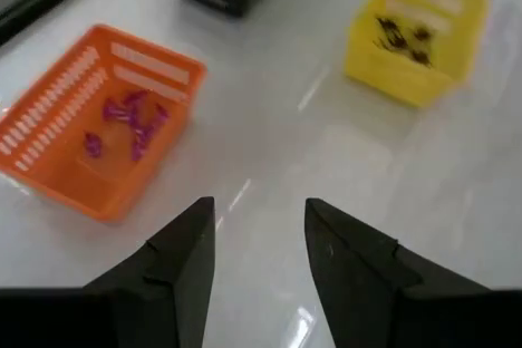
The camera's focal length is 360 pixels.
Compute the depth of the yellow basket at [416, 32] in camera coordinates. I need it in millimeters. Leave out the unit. 421
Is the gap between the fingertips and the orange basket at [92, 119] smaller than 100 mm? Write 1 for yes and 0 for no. 0
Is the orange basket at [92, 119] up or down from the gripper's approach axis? down
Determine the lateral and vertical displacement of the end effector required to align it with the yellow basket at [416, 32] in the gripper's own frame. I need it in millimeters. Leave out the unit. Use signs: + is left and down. [-209, -42]
